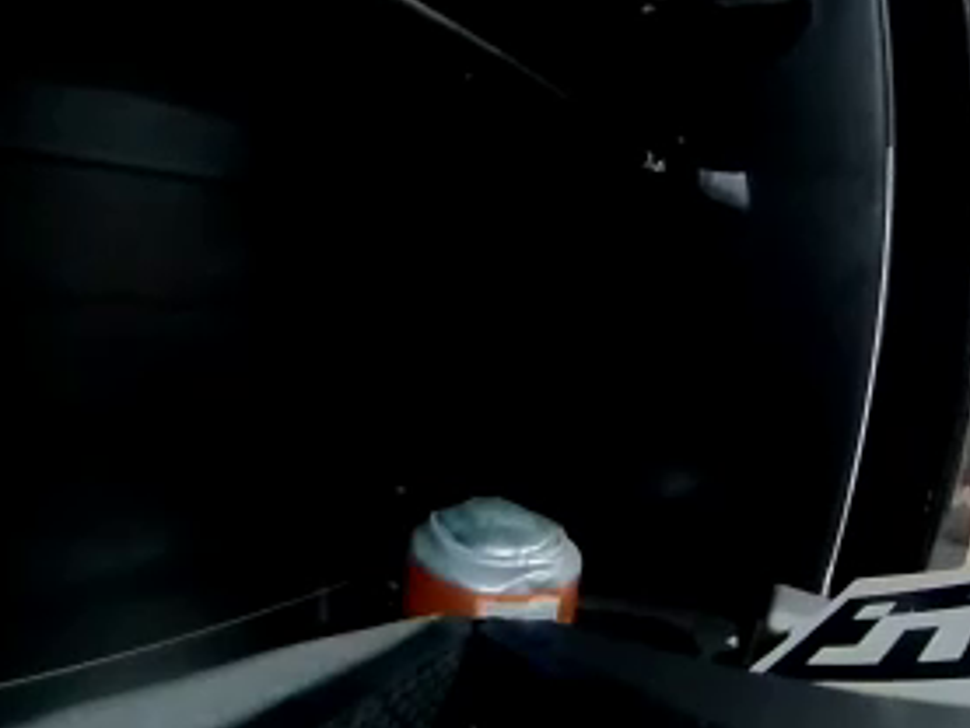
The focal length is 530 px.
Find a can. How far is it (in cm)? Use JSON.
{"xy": [492, 561], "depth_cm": 18.0}
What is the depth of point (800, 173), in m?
0.181
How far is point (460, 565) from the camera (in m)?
0.180
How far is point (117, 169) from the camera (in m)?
0.249
